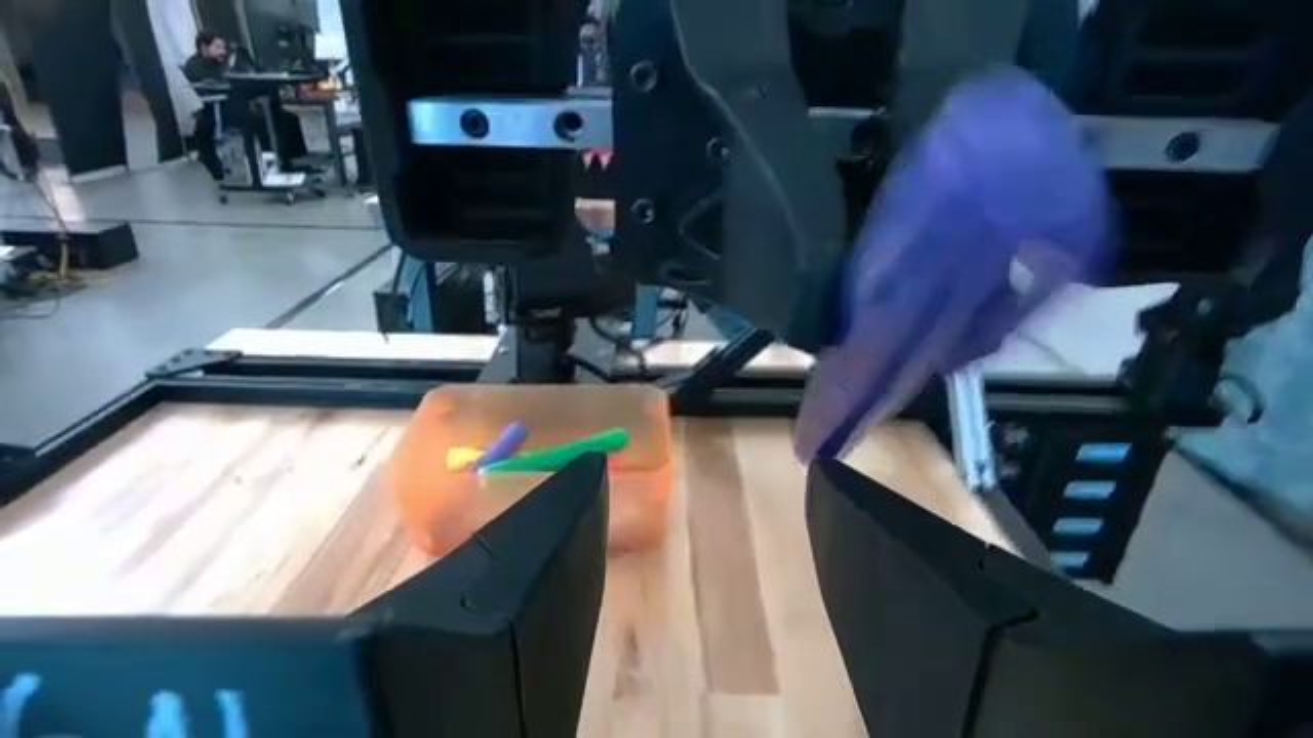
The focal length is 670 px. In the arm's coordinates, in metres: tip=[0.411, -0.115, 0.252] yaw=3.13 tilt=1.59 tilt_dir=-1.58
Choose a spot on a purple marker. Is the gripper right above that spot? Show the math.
Purple marker: pixel (503, 447)
Going straight down, the gripper lands at: (722, 491)
Error right in the image: about -0.118 m
Error up in the image: about 0.348 m
Image right, in the arm's axes = (cos(yaw), sin(yaw)) = (cos(3.13), sin(3.13)) = (-1.000, 0.012)
Image up, in the arm's axes = (-sin(yaw), cos(yaw)) = (-0.012, -1.000)
Move = error right * image right + error up * image up = -0.118 * (-1.000, 0.012) + 0.348 * (-0.012, -1.000) = (0.114, -0.349) m
New position = tip + move = (0.411, -0.115) + (0.114, -0.349) = (0.525, -0.464) m
Length of the move = sqrt(0.114^2 + (-0.349)^2) = 0.367 m
Lined up (within 0.02 m)? 0.367 >= 0.02, so no
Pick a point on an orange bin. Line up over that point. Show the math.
Orange bin: pixel (448, 501)
Going straight down, the gripper lands at: (722, 491)
Error right in the image: about -0.139 m
Error up in the image: about 0.281 m
Image right, in the arm's axes = (cos(yaw), sin(yaw)) = (cos(3.13), sin(3.13)) = (-1.000, 0.012)
Image up, in the arm's axes = (-sin(yaw), cos(yaw)) = (-0.012, -1.000)
Move = error right * image right + error up * image up = -0.139 * (-1.000, 0.012) + 0.281 * (-0.012, -1.000) = (0.136, -0.283) m
New position = tip + move = (0.411, -0.115) + (0.136, -0.283) = (0.547, -0.398) m
Length of the move = sqrt(0.136^2 + (-0.283)^2) = 0.314 m
Lined up before moving (within 0.02 m)? 0.314 >= 0.02, so no
